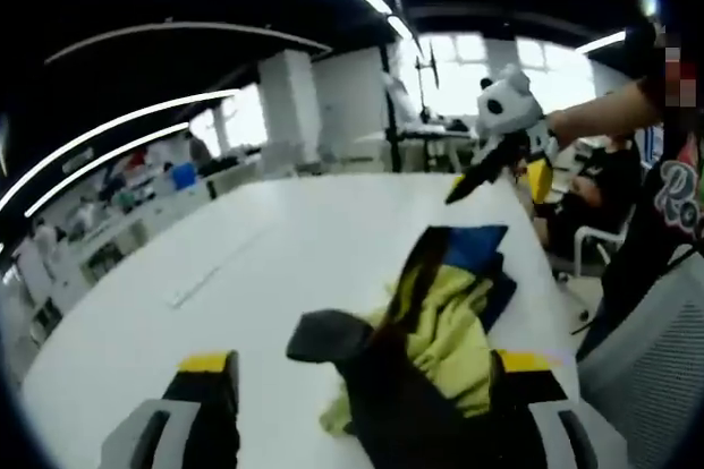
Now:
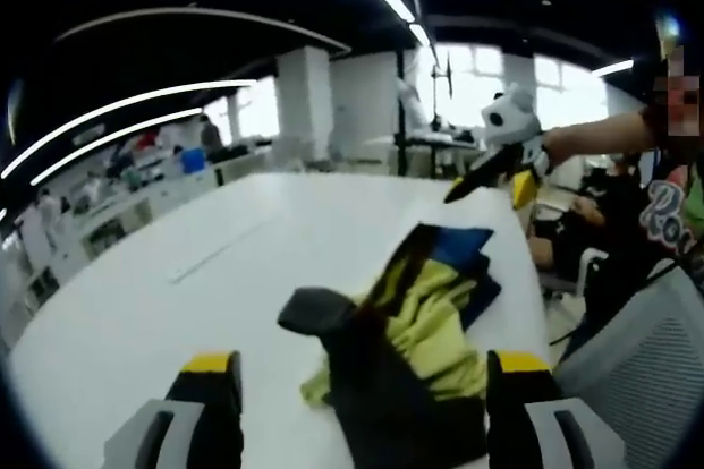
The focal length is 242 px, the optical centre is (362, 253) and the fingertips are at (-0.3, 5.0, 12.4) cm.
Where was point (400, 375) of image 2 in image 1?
[426, 397]
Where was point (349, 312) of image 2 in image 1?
[366, 337]
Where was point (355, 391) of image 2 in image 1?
[377, 416]
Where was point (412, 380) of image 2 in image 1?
[438, 400]
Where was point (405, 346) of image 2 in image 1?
[428, 365]
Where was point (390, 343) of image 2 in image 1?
[412, 364]
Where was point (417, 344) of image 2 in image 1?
[441, 362]
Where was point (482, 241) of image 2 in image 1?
[497, 239]
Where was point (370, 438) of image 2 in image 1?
[399, 465]
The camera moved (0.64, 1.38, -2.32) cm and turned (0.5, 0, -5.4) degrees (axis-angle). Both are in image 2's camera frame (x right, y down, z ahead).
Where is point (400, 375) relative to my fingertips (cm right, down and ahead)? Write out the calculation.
In image 1: (426, 397)
Lens distortion: too large to triangulate
Depth ≈ 16.9 cm
Right of the camera ≈ 3.0 cm
Down from the camera ≈ 9.5 cm
Offset = (right, down, depth) − fingertips = (3.0, 9.5, 16.9) − (-0.3, 5.0, 12.4) = (3.3, 4.5, 4.5) cm
Would closing now pinch that exact spot? no
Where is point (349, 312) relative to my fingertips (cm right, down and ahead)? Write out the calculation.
In image 1: (366, 337)
Lens distortion: too large to triangulate
Depth ≈ 18.7 cm
Right of the camera = (x − centre x) × depth ÷ focal length = (349 − 362) × 18.7 ÷ 242 = -1.0 cm
Down from the camera = (y − centre y) × depth ÷ focal length = (312 − 253) × 18.7 ÷ 242 = 4.6 cm
Offset = (right, down, depth) − fingertips = (-1.0, 4.6, 18.7) − (-0.3, 5.0, 12.4) = (-0.7, -0.4, 6.3) cm
Would closing now pinch that exact spot? no
